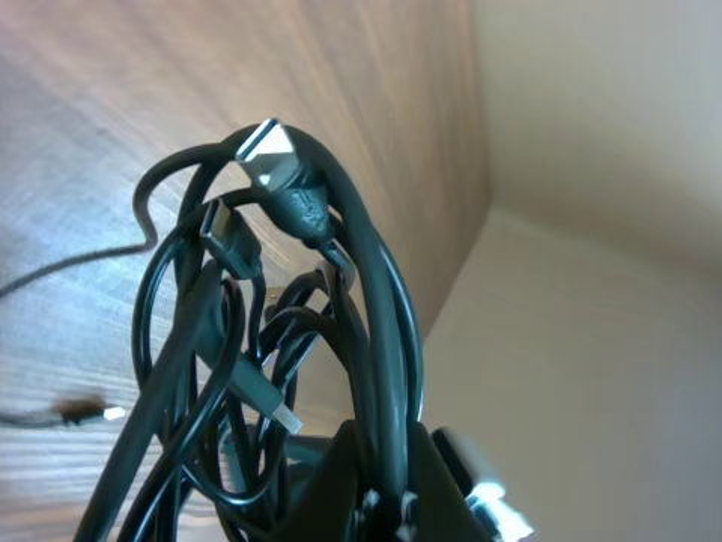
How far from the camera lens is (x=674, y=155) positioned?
634mm

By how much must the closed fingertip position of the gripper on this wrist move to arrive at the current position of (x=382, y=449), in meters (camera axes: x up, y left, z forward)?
(0.005, 0.000, -0.016)

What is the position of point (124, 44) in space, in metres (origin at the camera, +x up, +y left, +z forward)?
(0.114, 0.119, 0.251)

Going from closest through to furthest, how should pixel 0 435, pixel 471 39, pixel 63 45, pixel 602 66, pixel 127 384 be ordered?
1. pixel 63 45
2. pixel 0 435
3. pixel 127 384
4. pixel 602 66
5. pixel 471 39

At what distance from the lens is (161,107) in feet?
0.926

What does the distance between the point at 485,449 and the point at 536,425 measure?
10.8cm

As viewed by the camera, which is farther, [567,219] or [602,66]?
[567,219]

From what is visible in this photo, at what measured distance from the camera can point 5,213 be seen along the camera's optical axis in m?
0.235

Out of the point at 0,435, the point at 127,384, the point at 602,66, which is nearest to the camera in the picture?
the point at 0,435

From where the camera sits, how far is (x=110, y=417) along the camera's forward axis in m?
0.341

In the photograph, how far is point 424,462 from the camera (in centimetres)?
7.3

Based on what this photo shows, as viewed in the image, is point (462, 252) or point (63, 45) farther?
point (462, 252)

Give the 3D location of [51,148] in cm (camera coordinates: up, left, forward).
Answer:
(5.9, 14.9, 24.1)

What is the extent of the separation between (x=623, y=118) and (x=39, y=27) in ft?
2.088

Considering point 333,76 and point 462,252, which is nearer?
point 333,76

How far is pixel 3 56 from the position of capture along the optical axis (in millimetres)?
210

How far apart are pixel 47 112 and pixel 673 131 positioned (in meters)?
0.663

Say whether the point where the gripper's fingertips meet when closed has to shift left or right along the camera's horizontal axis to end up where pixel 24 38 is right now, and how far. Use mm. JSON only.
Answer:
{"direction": "left", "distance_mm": 148}

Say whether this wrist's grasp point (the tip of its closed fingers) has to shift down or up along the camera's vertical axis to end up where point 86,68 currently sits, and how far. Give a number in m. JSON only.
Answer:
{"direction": "up", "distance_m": 0.131}

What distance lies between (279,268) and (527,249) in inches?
28.13

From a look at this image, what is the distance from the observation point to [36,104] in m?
0.228

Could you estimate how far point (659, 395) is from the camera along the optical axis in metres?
0.862

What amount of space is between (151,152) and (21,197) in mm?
72

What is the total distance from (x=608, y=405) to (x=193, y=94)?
2.907 ft

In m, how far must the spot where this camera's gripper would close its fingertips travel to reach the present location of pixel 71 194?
0.235

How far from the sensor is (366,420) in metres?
0.081

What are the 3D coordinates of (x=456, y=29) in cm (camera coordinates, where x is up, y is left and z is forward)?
(28.2, -11.2, 56.2)
